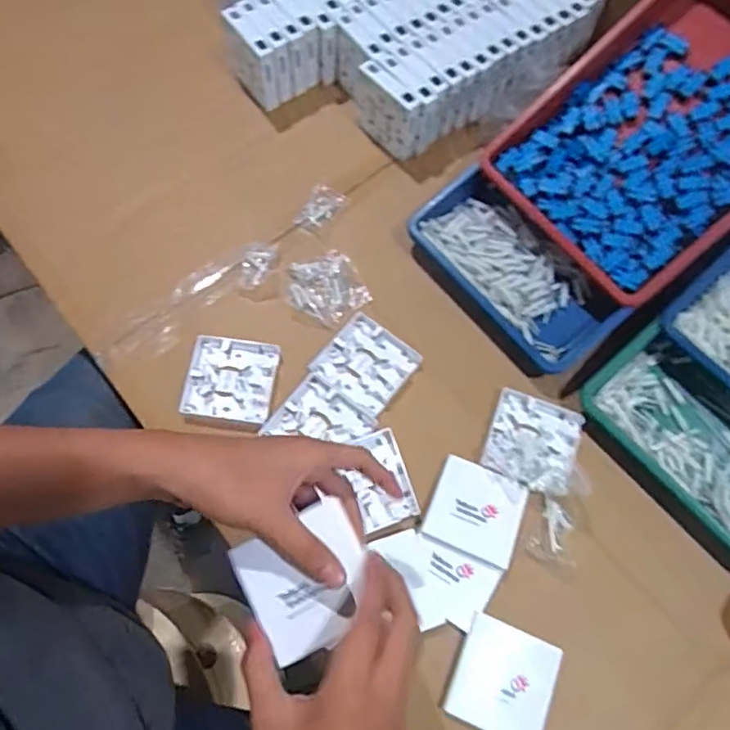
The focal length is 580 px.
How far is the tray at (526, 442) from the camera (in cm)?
58.0
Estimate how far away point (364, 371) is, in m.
0.605
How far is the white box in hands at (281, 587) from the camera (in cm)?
40.1
